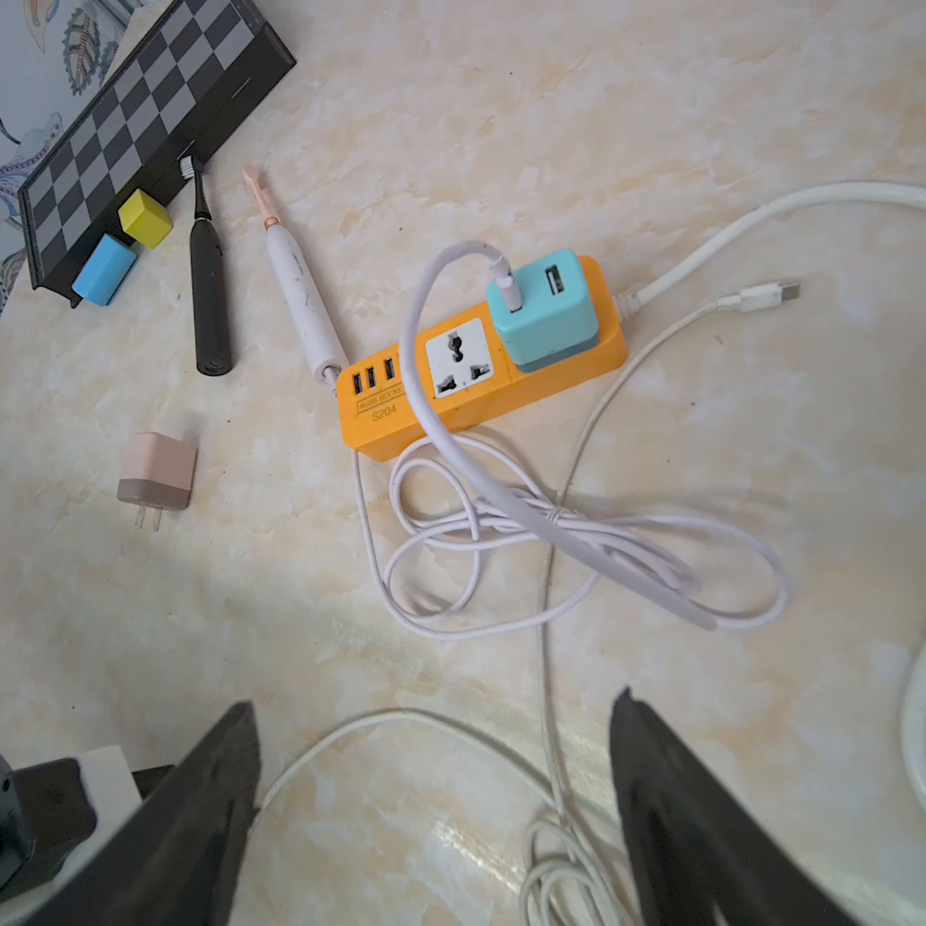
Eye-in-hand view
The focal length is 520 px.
The separation between the fingertips and the pink-brown plug adapter seen at (158, 468) measures 329 mm.
The black electric toothbrush seen at (210, 291) lies roughly 387 mm from the fingertips.
Measured left/right from the fingertips, the teal adapter seen at (549, 329) sits 45 mm right.
